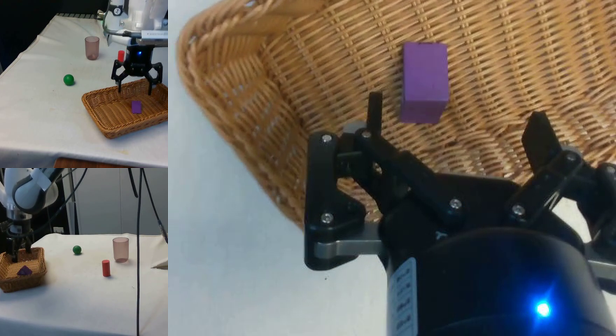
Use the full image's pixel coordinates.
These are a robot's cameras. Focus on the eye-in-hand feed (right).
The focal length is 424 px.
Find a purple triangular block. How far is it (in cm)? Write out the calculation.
Location: (425, 82)
Opposite edges: (424, 123), (426, 43)
Size in pixels = sqrt((426 - 424)^2 + (123 - 43)^2) = 80 px
Actual size: about 5.9 cm
Depth = focal length * actual size / size in pixels = 424 * 5.9 / 80 = 31.3 cm
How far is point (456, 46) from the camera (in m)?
0.296
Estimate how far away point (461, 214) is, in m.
0.134
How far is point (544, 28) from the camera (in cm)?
29.2
